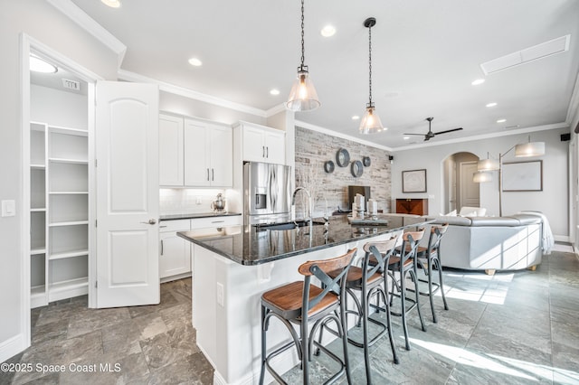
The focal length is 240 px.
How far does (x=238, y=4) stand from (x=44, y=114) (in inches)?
104

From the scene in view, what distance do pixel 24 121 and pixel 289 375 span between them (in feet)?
9.02

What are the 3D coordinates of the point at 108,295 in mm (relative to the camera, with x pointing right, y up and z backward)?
(-1919, -1087, -2527)

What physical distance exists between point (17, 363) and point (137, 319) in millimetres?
773

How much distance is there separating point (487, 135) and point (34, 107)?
9.18 meters

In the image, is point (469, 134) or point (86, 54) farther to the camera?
point (469, 134)

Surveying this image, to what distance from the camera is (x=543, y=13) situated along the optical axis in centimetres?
218

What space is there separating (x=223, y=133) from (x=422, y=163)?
6.57 m

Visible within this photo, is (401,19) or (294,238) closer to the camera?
(294,238)

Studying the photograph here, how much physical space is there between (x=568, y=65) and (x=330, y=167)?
4.04 meters

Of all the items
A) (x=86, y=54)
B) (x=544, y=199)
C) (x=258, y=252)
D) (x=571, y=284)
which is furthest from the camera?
(x=544, y=199)

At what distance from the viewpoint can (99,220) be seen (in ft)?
8.22

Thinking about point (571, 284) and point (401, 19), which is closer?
point (401, 19)

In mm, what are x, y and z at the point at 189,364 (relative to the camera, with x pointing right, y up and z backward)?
(-714, -1230, -1705)

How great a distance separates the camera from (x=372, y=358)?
70.0 inches

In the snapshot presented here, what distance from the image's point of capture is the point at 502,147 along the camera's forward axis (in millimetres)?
6379

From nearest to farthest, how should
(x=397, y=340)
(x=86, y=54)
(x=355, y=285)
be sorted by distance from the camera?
(x=355, y=285) → (x=397, y=340) → (x=86, y=54)

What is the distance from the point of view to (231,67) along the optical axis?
10.4ft

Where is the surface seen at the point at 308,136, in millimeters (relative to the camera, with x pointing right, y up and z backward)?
(435, 1306, -5605)

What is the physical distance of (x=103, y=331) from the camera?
6.94ft

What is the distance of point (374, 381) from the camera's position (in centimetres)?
155

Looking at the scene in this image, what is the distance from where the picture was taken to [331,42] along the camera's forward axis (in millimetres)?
2604

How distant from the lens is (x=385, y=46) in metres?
2.68
